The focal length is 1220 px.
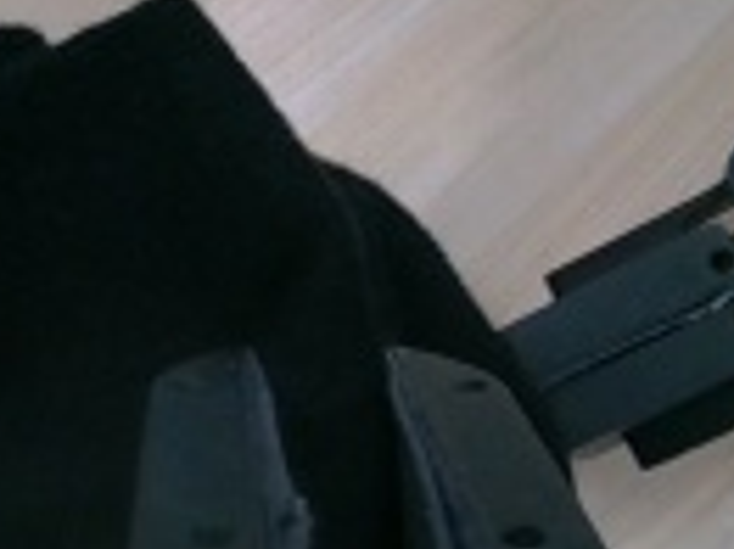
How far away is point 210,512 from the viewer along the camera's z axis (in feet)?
0.249

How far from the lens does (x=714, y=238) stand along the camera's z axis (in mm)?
142

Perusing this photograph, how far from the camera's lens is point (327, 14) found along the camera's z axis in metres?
0.191

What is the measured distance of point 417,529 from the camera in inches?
3.38

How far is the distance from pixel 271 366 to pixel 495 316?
8.8 centimetres

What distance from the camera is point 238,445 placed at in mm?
84

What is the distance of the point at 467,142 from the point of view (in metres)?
0.192

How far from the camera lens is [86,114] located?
0.353ft

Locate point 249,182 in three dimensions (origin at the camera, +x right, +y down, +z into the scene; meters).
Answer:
(-0.011, -0.008, 0.107)

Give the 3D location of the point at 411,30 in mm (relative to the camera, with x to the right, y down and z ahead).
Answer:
(6, -38, 195)

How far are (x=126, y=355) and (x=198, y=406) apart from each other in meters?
0.017

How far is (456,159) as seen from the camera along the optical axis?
0.623 ft

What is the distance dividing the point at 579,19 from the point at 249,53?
5.7 centimetres

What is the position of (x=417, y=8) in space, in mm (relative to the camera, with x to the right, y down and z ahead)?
(7, -41, 197)

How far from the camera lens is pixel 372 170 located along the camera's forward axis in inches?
7.26
